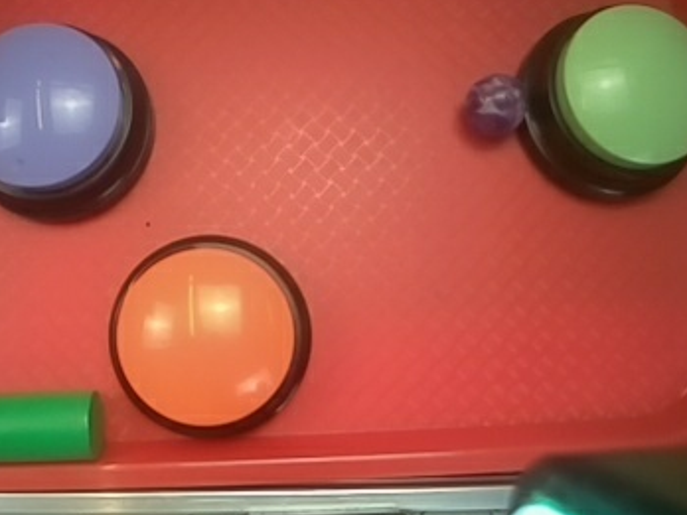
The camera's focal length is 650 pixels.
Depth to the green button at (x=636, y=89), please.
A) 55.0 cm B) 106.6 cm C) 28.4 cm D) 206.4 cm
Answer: C
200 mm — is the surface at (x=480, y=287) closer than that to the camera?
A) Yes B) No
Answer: B
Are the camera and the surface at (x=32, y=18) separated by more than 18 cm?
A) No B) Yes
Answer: B
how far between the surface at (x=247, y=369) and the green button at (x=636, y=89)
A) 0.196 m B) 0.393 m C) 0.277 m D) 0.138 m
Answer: A
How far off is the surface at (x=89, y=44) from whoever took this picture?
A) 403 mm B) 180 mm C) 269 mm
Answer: C
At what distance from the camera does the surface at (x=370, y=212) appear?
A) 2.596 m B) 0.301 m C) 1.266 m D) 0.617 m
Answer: B
